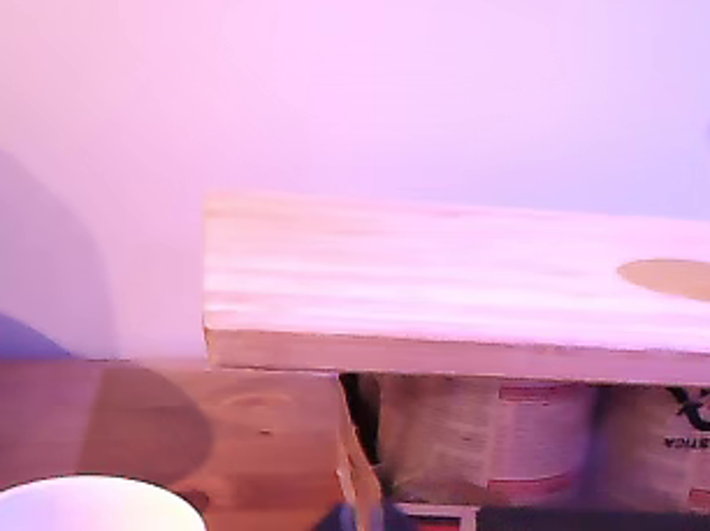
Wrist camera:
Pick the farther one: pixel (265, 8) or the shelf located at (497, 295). Pixel (265, 8)
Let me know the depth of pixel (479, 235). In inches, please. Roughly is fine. 24 in
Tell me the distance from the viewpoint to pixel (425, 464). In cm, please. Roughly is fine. 48 cm
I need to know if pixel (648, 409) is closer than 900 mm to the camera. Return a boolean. True
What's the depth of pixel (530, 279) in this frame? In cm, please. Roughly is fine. 53 cm
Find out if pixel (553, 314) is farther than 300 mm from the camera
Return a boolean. True
